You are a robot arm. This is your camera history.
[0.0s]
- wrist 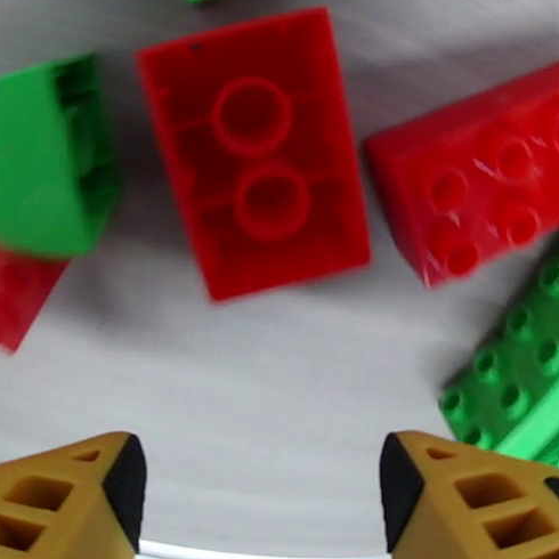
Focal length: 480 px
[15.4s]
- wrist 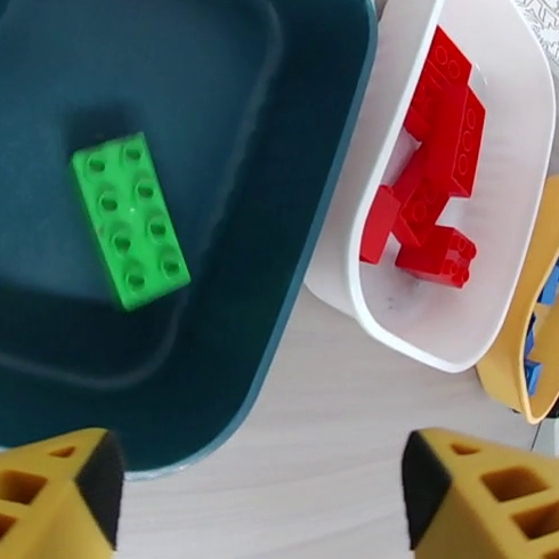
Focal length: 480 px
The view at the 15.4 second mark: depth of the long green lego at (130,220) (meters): 0.185
